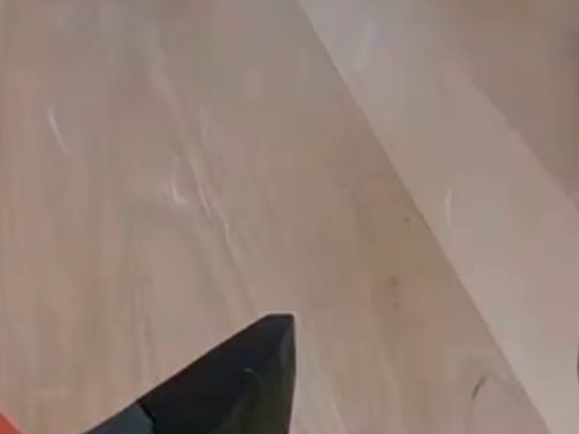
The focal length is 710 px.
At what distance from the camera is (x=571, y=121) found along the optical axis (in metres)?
0.25

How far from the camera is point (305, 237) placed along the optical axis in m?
0.24

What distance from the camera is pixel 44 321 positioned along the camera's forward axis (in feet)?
0.77

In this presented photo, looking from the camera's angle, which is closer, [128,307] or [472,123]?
[128,307]

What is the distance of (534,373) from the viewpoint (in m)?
0.19

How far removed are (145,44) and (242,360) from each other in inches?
10.87

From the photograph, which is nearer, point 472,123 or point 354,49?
point 472,123

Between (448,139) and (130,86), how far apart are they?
143mm

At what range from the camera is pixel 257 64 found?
31.2 cm

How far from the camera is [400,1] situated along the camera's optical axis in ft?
1.07

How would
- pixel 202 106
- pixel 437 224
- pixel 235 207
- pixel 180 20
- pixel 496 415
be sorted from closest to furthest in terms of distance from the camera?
pixel 496 415
pixel 437 224
pixel 235 207
pixel 202 106
pixel 180 20

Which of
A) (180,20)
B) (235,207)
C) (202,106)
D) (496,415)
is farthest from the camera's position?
(180,20)

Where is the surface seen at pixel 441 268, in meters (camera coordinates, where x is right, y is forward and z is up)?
(0.047, 0.216, -0.016)

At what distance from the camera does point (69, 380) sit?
216 mm

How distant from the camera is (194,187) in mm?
264

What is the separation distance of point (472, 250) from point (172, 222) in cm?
10.4

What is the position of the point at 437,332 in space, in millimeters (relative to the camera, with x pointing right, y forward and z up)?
(43, 201, -33)

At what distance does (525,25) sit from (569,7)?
24mm

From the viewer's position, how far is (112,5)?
373 millimetres

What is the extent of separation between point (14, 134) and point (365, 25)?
156 millimetres

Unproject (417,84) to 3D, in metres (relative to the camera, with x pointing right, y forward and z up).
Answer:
(0.052, 0.282, 0.053)

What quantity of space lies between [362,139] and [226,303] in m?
0.08

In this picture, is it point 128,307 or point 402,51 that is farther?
point 402,51
